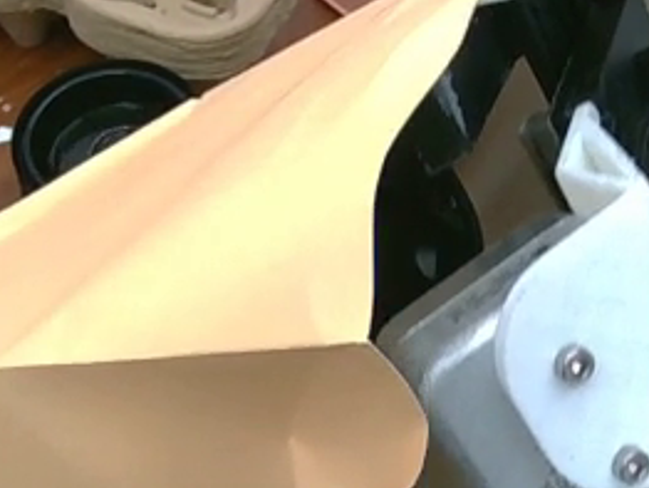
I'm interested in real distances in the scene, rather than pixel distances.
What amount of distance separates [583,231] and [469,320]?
2.1cm

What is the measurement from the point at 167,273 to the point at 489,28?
0.316 feet

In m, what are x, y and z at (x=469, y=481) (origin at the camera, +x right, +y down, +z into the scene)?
(0.021, 0.035, 0.139)

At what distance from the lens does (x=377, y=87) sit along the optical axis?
0.158 meters

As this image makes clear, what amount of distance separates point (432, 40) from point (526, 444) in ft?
0.231

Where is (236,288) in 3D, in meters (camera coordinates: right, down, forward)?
(-0.013, 0.007, 0.144)

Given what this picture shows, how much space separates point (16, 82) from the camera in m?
0.556

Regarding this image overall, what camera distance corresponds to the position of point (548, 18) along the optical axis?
0.211 meters

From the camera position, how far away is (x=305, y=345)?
0.140 metres

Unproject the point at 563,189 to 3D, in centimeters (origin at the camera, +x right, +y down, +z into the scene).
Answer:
(4.0, -0.9, 15.9)

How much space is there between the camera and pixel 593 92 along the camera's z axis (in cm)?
18.2

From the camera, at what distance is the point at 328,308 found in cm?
13.6

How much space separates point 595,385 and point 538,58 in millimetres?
98

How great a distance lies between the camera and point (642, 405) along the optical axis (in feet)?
0.447

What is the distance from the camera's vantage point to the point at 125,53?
0.505 metres

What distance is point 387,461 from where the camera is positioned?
0.464 ft
